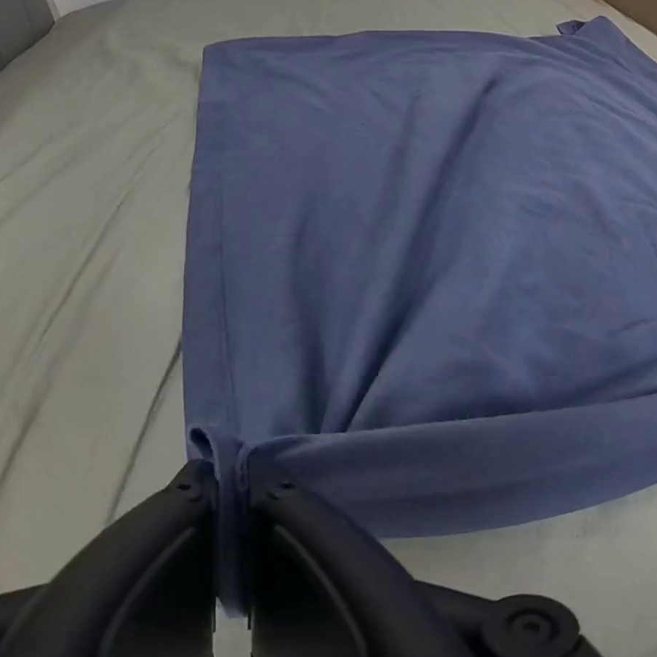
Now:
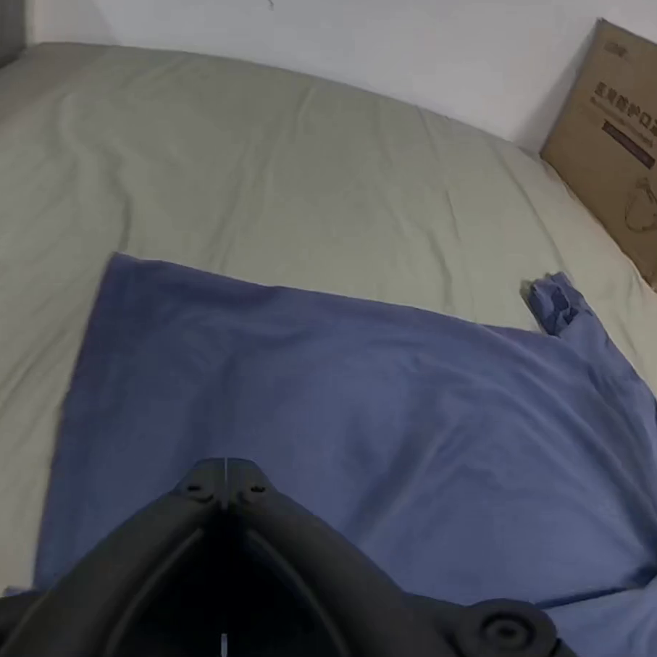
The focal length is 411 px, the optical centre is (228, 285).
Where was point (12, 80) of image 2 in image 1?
[52, 42]
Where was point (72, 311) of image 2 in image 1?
[166, 144]
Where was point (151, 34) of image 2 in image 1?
out of view
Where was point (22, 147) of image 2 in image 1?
[80, 70]
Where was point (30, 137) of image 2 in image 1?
[85, 63]
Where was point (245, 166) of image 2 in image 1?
[297, 24]
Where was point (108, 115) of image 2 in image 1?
[153, 29]
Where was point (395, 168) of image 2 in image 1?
[442, 3]
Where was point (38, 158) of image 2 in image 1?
[99, 71]
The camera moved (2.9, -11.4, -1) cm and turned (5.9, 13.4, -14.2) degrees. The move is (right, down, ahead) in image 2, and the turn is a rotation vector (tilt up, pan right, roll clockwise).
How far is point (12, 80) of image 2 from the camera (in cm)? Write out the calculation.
In image 1: (52, 42)
Lens distortion: too large to triangulate
Depth ≈ 65.3 cm
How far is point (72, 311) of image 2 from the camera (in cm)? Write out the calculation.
In image 1: (166, 144)
Lens distortion: too large to triangulate
Depth ≈ 30.4 cm
